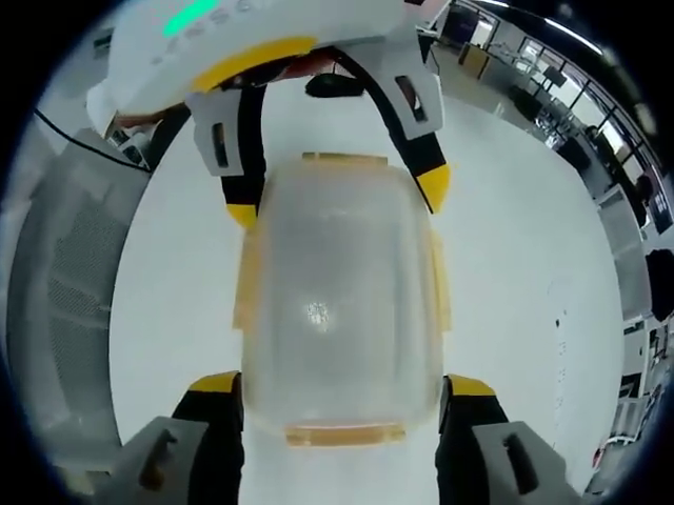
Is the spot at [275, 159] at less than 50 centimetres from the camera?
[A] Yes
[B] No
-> A
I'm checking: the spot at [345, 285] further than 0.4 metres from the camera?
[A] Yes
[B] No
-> B
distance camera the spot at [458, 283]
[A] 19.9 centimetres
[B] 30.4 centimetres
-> A
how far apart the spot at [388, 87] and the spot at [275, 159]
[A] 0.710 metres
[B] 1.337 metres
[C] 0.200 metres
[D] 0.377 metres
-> C
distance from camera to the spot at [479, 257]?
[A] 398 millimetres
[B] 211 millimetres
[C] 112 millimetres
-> B
